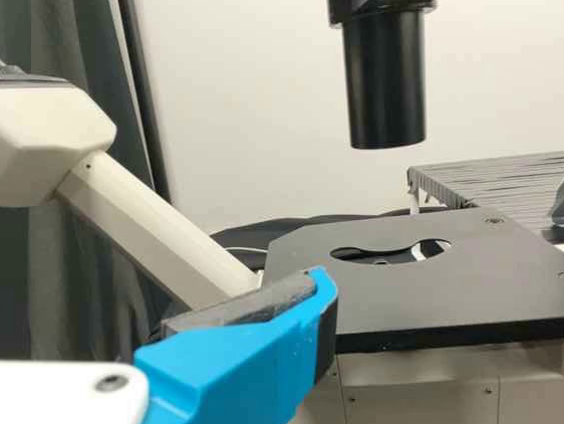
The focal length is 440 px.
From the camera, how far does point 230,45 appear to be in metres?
1.08

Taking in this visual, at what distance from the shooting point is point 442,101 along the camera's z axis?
3.431 ft

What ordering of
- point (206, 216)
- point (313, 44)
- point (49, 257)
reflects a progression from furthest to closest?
point (206, 216)
point (313, 44)
point (49, 257)

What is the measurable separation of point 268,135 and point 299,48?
21.6 cm

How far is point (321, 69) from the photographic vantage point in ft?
3.49

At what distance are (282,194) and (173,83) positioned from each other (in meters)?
0.40

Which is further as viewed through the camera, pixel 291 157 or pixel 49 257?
pixel 291 157

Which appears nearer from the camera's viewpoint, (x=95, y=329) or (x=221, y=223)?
(x=95, y=329)

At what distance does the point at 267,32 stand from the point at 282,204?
42.3cm

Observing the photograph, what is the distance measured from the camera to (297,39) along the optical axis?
3.458ft

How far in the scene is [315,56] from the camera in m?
1.06

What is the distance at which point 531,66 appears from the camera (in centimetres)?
99.6

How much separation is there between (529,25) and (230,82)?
677 millimetres

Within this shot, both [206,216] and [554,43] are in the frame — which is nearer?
[554,43]

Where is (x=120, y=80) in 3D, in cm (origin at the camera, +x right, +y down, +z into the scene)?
(-39.8, -32.4, 109.0)

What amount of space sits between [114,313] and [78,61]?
0.60 metres

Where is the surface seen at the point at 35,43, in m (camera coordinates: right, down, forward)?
(-0.507, -0.346, 0.908)

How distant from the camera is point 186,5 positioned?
3.494 ft

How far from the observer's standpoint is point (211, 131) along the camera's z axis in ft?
3.73

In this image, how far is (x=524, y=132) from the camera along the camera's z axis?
1.04m

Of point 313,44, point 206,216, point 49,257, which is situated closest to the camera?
point 49,257

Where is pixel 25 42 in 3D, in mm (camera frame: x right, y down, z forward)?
(-514, -340, 885)

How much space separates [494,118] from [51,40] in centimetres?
99.8
